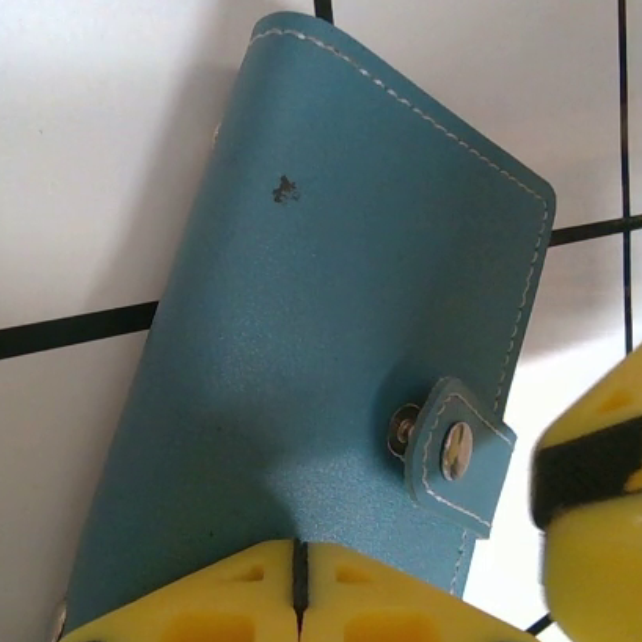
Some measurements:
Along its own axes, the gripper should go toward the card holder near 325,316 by 4mm to the right and 36mm up.
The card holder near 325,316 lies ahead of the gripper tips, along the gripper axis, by 15mm.
